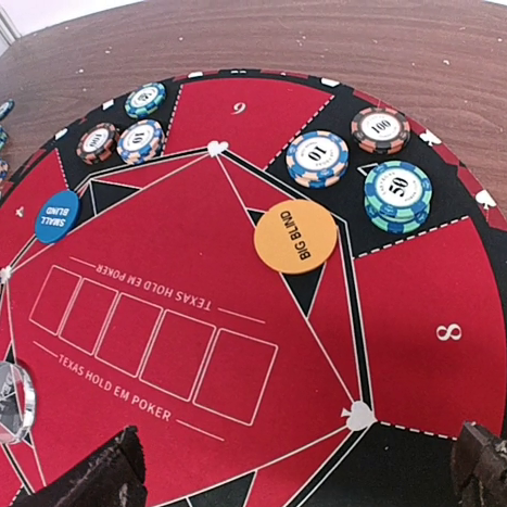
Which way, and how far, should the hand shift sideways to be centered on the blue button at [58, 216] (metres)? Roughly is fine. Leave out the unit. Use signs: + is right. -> -0.19
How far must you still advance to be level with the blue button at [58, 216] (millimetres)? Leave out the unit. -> 180
